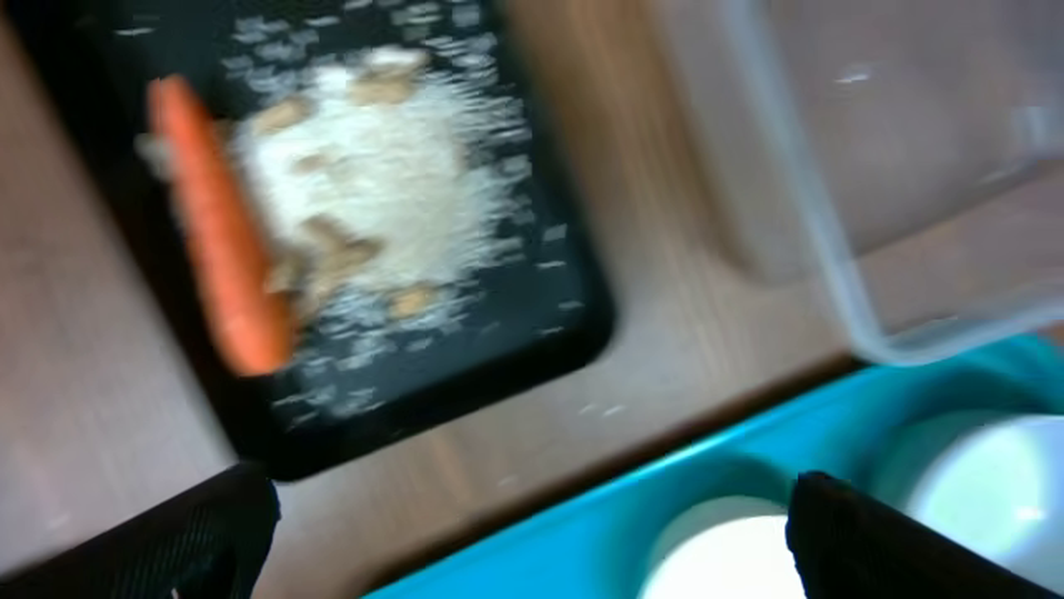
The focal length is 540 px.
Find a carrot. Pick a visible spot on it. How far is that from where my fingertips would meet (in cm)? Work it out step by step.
Where the fingertips would meet: at (528, 492), depth: about 9.5 cm
Carrot: at (218, 250), depth: about 23.5 cm
Forward = object depth - fingertip depth = 23.5 - 9.5 = 14.0 cm
Right of the fingertips: about -13.7 cm
Down from the fingertips: about -5.6 cm
Distance = sqrt(forward^2 + right^2 + down^2) = sqrt(14.0^2 + (-13.7)^2 + (-5.6)^2) = 20.4 cm
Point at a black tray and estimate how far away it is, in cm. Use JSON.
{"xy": [549, 333], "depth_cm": 27.0}
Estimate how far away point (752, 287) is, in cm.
27.1
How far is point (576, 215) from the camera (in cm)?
26.4
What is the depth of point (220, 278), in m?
0.23
